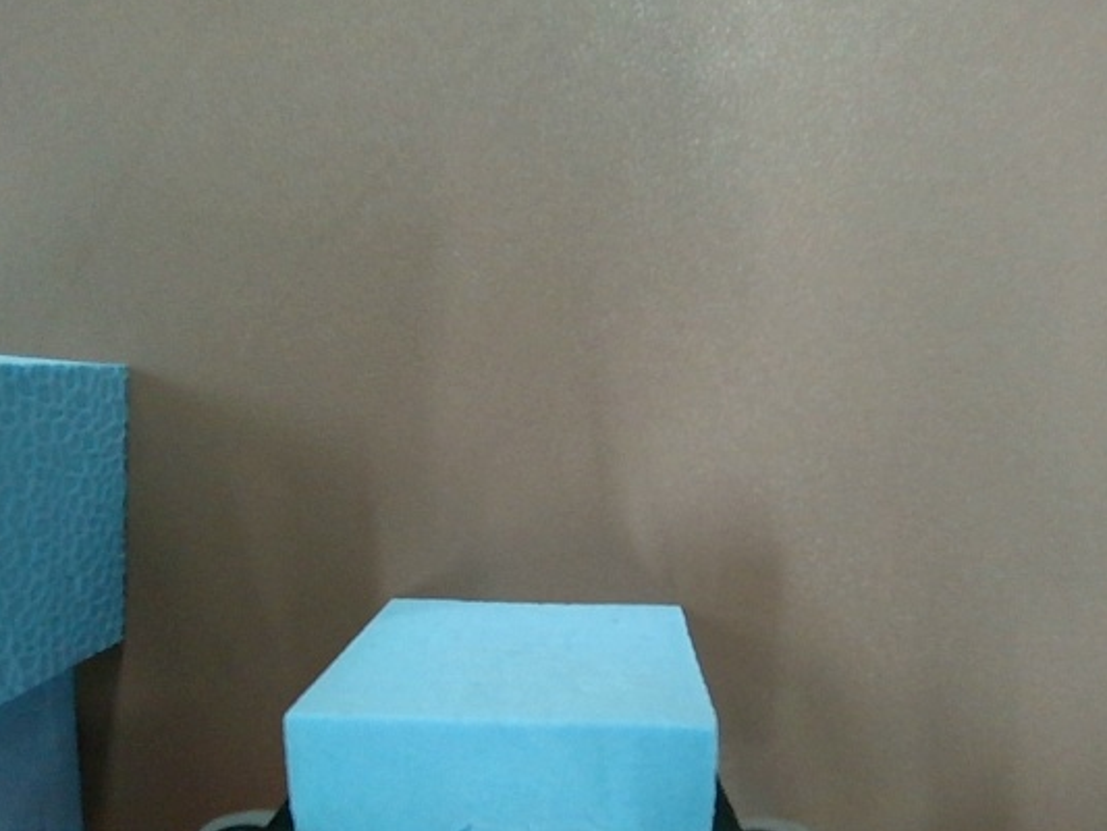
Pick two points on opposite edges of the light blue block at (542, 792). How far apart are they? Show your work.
Real size ≈ 5.7 cm
Opposite edges: (291, 792), (713, 792)
Size in the image = 713 - 291 = 422 px
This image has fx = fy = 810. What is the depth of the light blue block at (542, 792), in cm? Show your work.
Depth = focal length × real size / size in the image = 810 × 5.7 / 422 = 10.9 cm
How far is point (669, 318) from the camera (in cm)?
15.7
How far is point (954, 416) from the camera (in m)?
0.16
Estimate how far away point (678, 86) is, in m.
0.15
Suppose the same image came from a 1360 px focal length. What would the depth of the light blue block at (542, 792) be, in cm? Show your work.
Depth = focal length × real size / size in the image = 1360 × 5.7 / 422 = 18.4 cm
